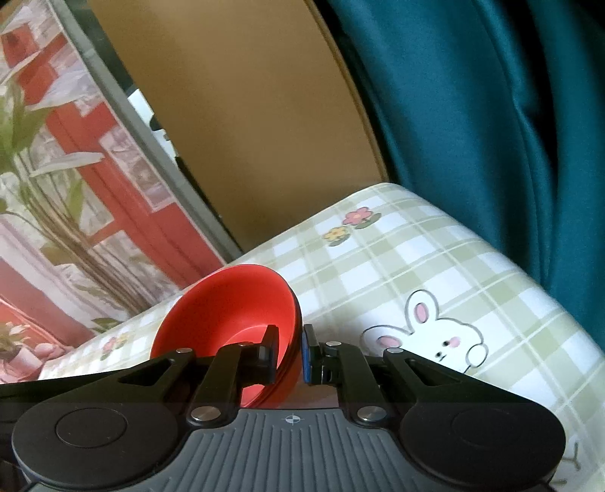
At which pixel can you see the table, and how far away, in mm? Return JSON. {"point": [434, 265], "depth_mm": 250}
